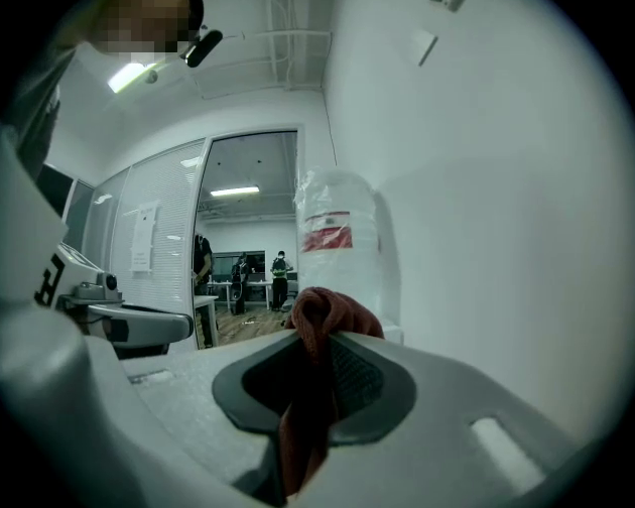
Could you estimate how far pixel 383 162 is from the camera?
420mm

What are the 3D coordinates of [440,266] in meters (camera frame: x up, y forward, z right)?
(-0.024, 0.246, 0.238)

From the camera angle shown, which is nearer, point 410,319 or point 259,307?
point 410,319

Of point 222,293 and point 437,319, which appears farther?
point 222,293

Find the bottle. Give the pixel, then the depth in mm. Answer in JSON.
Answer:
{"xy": [337, 247], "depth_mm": 378}

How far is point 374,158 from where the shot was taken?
0.470m

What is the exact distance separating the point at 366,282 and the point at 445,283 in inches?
7.35

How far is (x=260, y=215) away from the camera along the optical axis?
3961 millimetres

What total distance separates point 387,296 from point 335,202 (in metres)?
0.324

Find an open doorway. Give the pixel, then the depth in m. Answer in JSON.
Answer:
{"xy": [246, 266], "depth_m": 3.799}

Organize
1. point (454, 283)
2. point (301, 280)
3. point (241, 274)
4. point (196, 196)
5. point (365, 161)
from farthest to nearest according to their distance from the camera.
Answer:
point (241, 274) > point (196, 196) > point (365, 161) > point (301, 280) > point (454, 283)

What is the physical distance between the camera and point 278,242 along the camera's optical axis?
3.899 m

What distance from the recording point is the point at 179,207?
105.6 centimetres

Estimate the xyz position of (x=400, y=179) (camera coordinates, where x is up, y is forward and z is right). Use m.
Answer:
(0.197, 0.352, 0.220)

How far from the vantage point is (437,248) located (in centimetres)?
25.4

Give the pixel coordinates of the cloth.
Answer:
[322, 319]

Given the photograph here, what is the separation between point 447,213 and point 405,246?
5.66 inches

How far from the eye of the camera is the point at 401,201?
0.359m

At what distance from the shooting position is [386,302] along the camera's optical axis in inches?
17.46

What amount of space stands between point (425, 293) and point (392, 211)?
244 millimetres
